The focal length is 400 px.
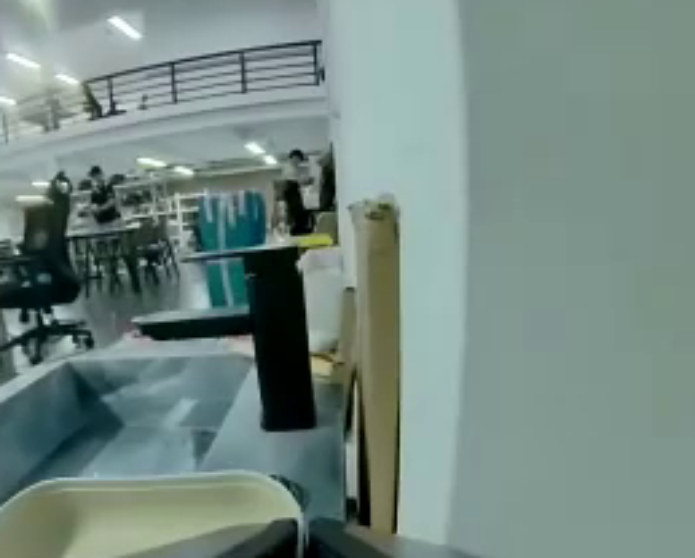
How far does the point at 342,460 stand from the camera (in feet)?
1.054

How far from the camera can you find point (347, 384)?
1.477ft

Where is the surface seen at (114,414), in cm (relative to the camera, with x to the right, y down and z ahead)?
(-39.8, 22.9, 59.4)

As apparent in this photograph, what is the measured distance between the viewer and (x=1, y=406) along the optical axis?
417 millimetres

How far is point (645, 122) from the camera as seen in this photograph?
0.078m

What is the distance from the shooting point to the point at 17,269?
2.128m

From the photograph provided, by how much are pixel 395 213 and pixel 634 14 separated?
0.429 feet

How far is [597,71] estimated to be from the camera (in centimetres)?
7.9

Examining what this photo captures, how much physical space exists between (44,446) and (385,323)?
0.609 m

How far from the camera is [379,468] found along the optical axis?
0.774 feet

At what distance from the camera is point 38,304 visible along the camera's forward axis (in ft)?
7.054

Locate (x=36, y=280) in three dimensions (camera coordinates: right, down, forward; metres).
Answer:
(-1.958, -0.023, 2.110)

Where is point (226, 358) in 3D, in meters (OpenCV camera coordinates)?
(-0.177, 0.116, 0.564)

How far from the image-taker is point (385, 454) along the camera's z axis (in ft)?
0.756

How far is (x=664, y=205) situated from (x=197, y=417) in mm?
637
